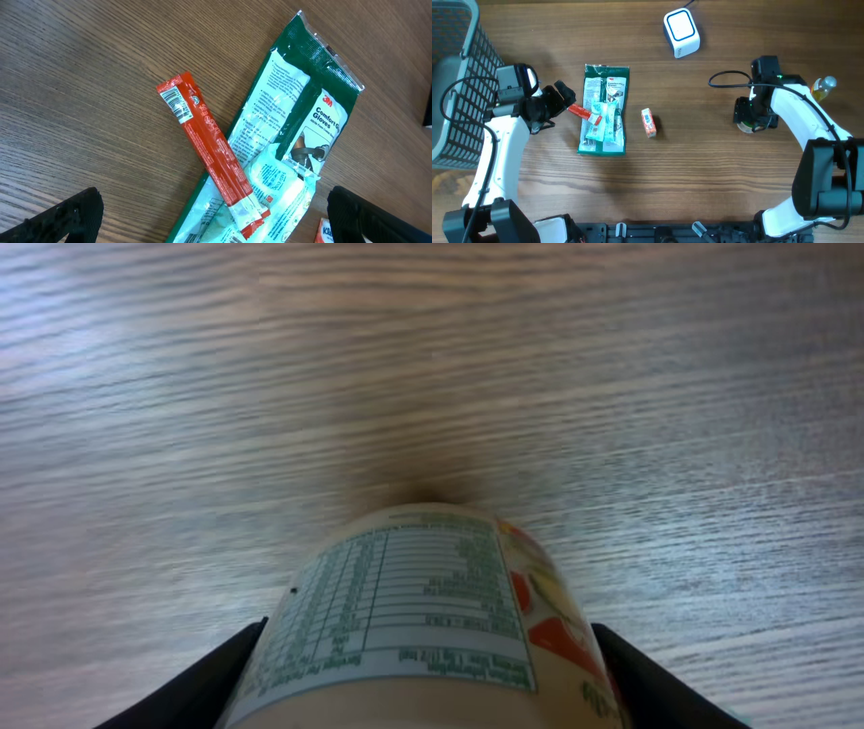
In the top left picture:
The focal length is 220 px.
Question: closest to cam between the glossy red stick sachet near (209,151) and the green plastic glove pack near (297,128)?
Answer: The glossy red stick sachet.

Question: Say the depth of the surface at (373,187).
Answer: 31.4 centimetres.

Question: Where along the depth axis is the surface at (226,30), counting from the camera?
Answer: 20.8 centimetres.

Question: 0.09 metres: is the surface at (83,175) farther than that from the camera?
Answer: Yes.

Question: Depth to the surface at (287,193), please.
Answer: 20.5 centimetres.

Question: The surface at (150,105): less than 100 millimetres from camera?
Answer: No.

